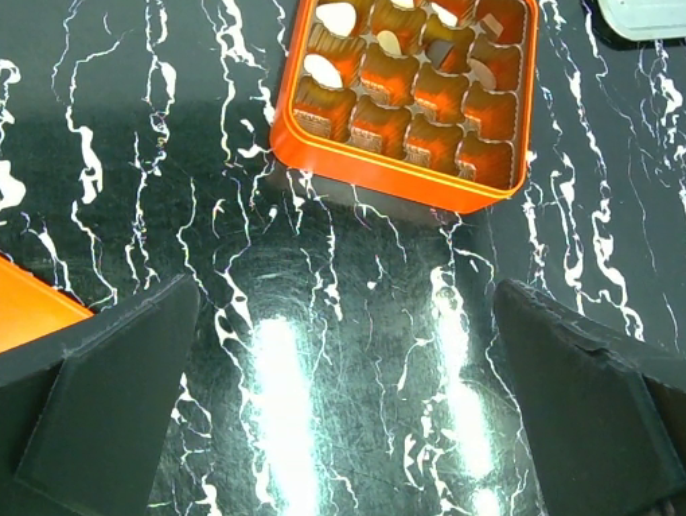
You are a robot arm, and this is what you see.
The orange box seen at (436,39) left of the gripper? Return a boolean.
Answer: False
What forward distance along the tool axis separates the fingertips from the orange box seen at (436,39)? In centimetres, please. Digits only.
Answer: 30.9
